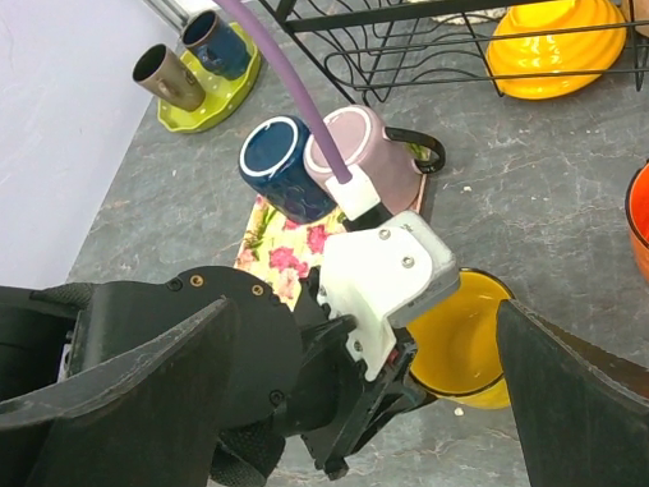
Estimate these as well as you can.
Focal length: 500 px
Input: If columns are counted from the image's right edge, is the lilac mug seen at column 371, row 145's column number minus the blue mug seen at column 271, row 154's negative or positive?
Output: Negative
Input: With x increasing toward the image's left edge, which of the blue mug seen at column 271, row 154 or the lilac mug seen at column 371, row 145 has the smaller x?
Output: The lilac mug
